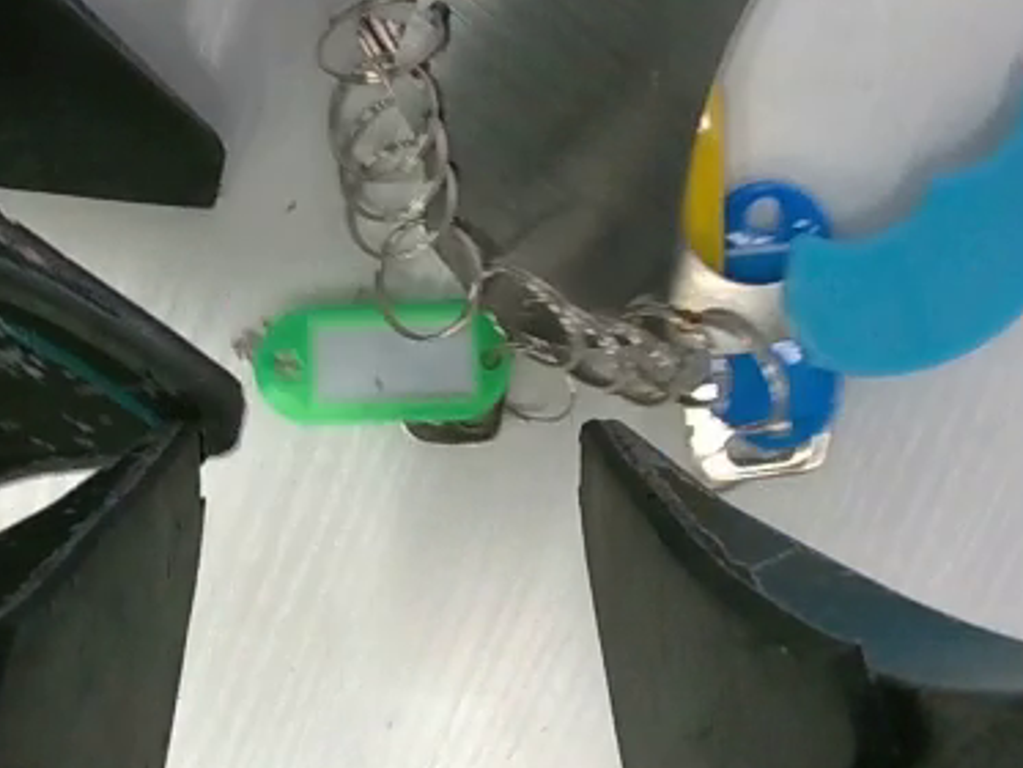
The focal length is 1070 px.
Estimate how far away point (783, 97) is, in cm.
18.7
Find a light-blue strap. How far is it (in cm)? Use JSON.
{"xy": [903, 300], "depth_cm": 18.3}
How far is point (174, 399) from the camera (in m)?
0.142
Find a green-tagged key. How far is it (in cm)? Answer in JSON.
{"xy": [330, 363], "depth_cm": 20.2}
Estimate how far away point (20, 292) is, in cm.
12.2
